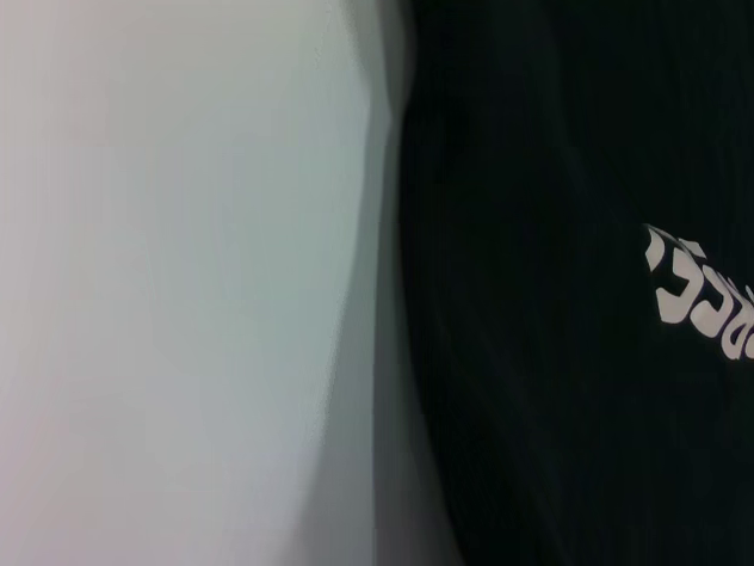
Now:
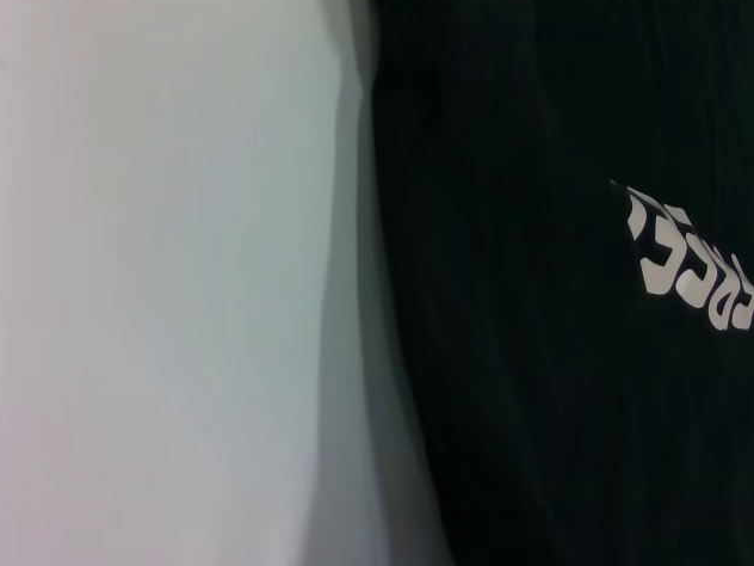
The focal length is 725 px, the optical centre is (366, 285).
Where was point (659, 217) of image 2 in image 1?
[676, 250]
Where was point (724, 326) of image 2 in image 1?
[737, 356]
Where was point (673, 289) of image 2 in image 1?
[687, 319]
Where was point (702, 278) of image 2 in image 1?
[717, 309]
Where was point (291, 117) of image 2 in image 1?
[322, 143]
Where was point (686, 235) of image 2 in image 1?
[703, 267]
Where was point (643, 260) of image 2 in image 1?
[659, 290]
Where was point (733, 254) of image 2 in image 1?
[747, 286]
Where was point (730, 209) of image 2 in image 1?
[747, 240]
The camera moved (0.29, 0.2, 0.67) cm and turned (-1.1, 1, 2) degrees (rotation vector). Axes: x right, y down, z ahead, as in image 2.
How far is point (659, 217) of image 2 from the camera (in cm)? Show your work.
Match in image 1: (676, 250)
Lens distortion: small
Corrected for the turn = (676, 250) rotated by (1.1, -1, -2) degrees = (660, 226)
Parallax in y = 226 - 217 = 9 px, too small to triangulate
Depth ≈ 31.7 cm
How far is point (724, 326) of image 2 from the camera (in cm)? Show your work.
Match in image 1: (737, 356)
Lens distortion: small
Corrected for the turn = (737, 356) rotated by (1.1, -1, -2) degrees = (723, 329)
Parallax in y = 329 - 326 = 3 px, too small to triangulate
Depth ≈ 37.9 cm
